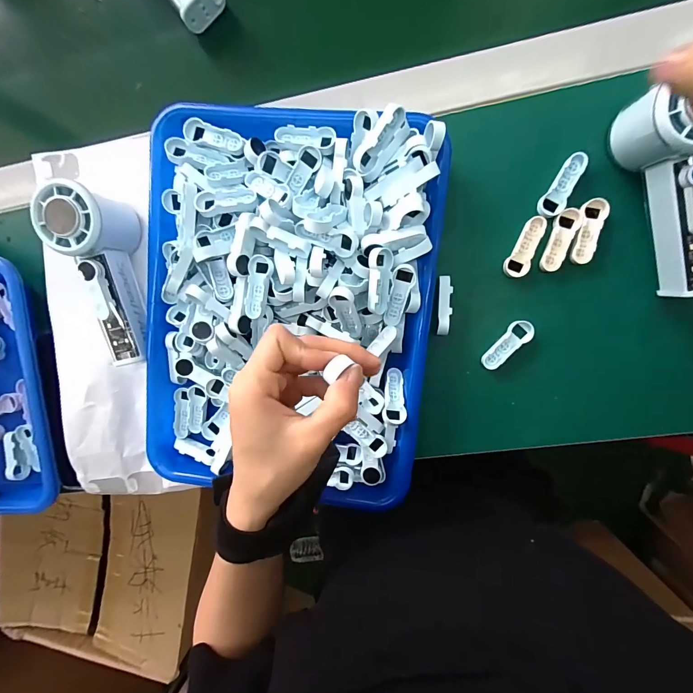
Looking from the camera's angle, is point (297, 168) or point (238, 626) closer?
point (238, 626)

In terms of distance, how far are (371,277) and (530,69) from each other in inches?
7.75

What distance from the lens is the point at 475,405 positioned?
12.44 inches

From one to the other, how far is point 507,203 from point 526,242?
0.122ft

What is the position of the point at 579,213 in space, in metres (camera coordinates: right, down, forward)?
(0.189, -0.106, 0.289)

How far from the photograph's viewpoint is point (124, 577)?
609mm

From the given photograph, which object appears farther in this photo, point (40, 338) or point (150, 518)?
point (150, 518)

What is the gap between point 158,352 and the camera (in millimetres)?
317

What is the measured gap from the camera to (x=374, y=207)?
0.874 ft

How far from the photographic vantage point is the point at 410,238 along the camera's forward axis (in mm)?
272

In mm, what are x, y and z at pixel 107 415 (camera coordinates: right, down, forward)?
(-237, 69, 339)

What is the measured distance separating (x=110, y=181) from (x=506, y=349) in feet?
1.382

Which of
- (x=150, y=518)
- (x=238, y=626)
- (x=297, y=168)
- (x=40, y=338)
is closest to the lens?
(x=238, y=626)

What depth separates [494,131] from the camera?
29.4 centimetres

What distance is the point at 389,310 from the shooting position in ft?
0.956

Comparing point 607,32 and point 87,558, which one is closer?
point 607,32

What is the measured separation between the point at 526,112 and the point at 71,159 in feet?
1.326

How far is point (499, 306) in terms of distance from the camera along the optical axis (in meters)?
0.308

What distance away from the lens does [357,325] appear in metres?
0.286

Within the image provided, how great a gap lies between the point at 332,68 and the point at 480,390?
753 millimetres

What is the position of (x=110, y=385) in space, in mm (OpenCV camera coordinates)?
(-231, 39, 337)

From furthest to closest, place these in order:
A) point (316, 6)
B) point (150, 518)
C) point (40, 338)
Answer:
1. point (316, 6)
2. point (150, 518)
3. point (40, 338)

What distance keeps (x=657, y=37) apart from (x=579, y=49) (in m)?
0.045
